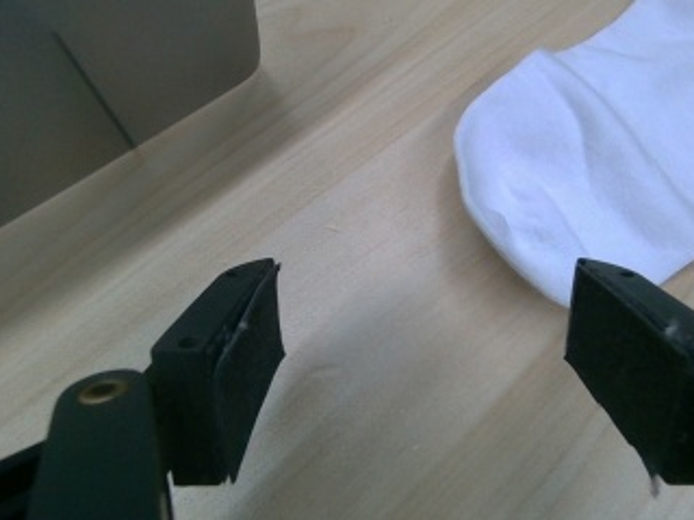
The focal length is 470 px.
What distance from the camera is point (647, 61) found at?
177 mm

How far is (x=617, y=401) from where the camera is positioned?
78mm

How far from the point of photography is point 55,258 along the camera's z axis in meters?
0.143

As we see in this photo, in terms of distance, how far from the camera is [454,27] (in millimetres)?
182

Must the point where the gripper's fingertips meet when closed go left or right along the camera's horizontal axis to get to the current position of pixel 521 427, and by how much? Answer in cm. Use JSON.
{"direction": "right", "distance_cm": 3.1}

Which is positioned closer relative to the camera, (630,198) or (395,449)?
(395,449)

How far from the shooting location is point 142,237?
0.146m

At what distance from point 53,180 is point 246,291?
95 mm

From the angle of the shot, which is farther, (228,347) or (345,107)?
(345,107)

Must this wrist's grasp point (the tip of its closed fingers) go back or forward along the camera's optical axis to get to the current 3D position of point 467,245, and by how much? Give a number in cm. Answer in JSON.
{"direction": "forward", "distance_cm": 3.5}

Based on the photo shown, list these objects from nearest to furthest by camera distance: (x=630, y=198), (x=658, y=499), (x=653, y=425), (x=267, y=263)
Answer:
(x=653, y=425) → (x=267, y=263) → (x=658, y=499) → (x=630, y=198)

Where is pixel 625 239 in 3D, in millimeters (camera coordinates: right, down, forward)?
(92, -7, 148)

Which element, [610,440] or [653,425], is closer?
[653,425]

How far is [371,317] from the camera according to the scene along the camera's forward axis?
0.454 ft

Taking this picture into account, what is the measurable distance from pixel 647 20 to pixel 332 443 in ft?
0.673

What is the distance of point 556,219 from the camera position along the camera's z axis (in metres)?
0.150

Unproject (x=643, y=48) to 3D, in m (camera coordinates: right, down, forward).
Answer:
(0.119, -0.085, 0.180)

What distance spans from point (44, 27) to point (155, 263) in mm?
64

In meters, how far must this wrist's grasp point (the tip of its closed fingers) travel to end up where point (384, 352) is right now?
0.030

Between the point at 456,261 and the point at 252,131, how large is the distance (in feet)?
0.265

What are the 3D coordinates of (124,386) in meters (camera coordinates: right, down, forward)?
(-0.030, 0.017, 0.066)

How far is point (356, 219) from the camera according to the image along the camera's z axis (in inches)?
5.91

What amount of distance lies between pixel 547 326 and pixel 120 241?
5.16 inches

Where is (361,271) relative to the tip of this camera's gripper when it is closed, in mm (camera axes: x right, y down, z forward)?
(-13, -4, 31)

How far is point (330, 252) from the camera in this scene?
146mm

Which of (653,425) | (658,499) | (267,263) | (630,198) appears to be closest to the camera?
(653,425)

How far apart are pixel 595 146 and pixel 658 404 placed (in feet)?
0.390
